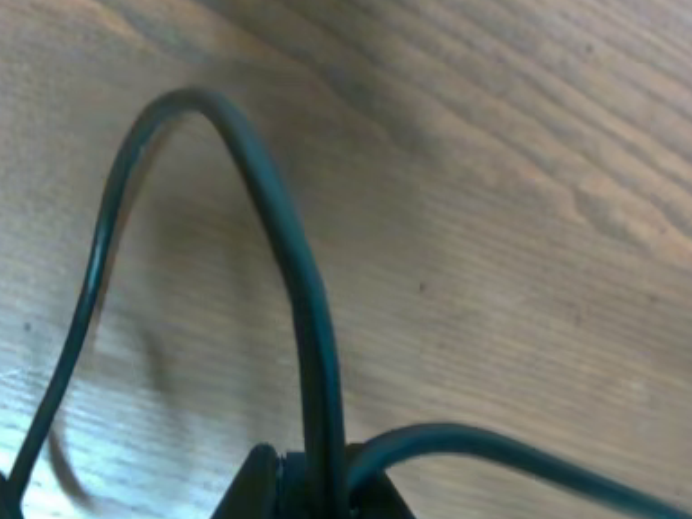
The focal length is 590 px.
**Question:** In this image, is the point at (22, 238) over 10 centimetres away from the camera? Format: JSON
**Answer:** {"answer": true}

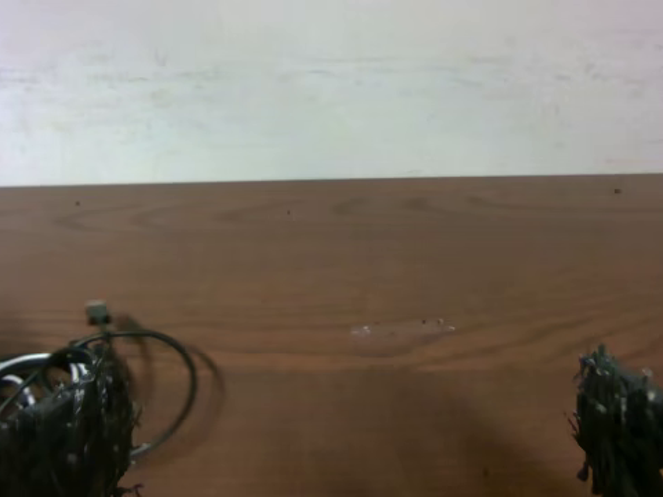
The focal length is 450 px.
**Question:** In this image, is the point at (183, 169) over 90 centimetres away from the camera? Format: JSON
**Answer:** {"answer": false}

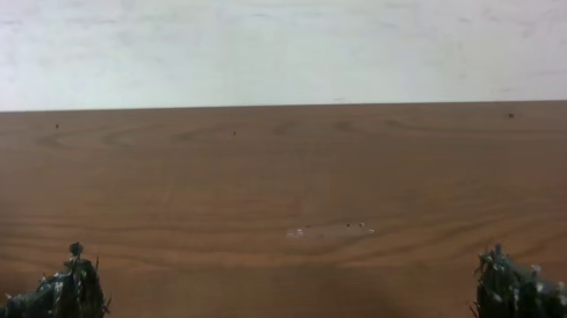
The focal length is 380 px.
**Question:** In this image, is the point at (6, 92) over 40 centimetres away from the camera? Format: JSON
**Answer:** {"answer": true}

